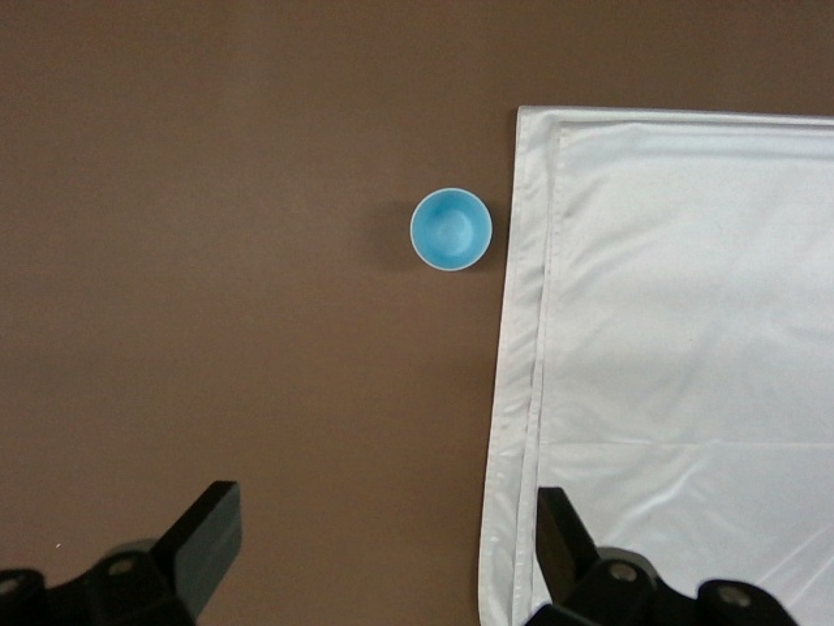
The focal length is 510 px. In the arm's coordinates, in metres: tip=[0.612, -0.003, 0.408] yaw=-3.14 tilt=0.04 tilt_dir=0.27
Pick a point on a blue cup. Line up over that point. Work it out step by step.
Blue cup: pixel (450, 221)
Going straight down, the gripper lands at: (425, 338)
Gap right in the image ≈ 0.029 m
Gap up in the image ≈ 0.129 m
Image right, in the arm's axes = (cos(yaw), sin(yaw)) = (cos(-3.14), sin(-3.14)) = (-1.000, -0.002)
Image up, in the arm's axes = (-sin(yaw), cos(yaw)) = (0.002, -1.000)
Move = gap right × image right + gap up × image up = 0.029 × (-1.000, -0.002) + 0.129 × (0.002, -1.000) = (-0.029, -0.129) m
New position = tip + move = (0.612, -0.003) + (-0.029, -0.129) = (0.583, -0.132) m
Distance to move = √((-0.029)² + (-0.129)²) = 0.132 m
Lined up before moving (within 0.02 m)? 0.132 ≥ 0.02, so no
